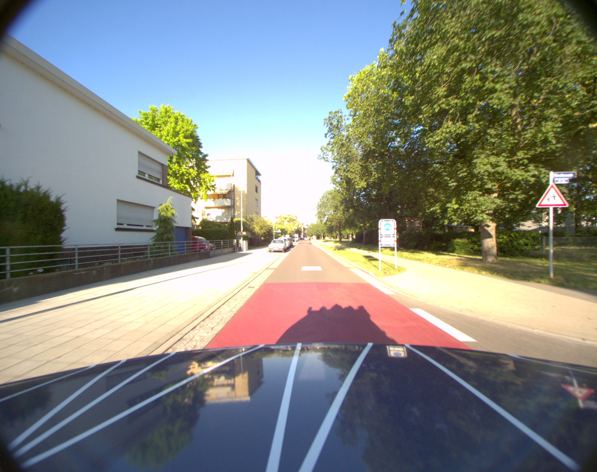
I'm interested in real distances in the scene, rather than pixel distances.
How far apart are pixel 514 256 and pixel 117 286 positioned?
59.3 feet

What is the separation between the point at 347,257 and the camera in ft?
52.6

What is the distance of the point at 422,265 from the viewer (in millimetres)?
10764

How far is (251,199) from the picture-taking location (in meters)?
39.2

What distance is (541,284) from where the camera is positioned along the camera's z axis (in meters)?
6.32

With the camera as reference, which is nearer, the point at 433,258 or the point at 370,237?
the point at 433,258

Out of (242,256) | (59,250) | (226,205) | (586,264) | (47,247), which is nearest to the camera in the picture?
(47,247)

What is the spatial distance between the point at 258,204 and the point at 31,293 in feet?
132

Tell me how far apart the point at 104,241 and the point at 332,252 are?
16.8 metres

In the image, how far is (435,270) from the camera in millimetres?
9280

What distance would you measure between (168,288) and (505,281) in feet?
36.5

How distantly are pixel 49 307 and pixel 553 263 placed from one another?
691 inches

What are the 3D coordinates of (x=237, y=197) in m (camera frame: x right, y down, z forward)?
(-10.85, -7.14, 36.68)

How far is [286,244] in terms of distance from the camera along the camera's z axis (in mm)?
24739

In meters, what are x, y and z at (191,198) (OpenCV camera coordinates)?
(-9.22, -3.39, 17.81)

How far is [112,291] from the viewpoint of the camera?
6148 millimetres

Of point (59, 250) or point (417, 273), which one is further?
point (417, 273)

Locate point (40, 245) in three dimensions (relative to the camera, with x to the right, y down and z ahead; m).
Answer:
(-6.86, 0.19, 5.54)

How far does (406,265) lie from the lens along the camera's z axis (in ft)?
35.8

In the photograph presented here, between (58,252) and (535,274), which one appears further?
(535,274)

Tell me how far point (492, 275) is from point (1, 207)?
14.7 meters

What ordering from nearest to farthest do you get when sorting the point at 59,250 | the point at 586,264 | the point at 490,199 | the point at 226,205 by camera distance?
the point at 59,250, the point at 490,199, the point at 586,264, the point at 226,205

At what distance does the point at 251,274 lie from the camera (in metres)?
9.81
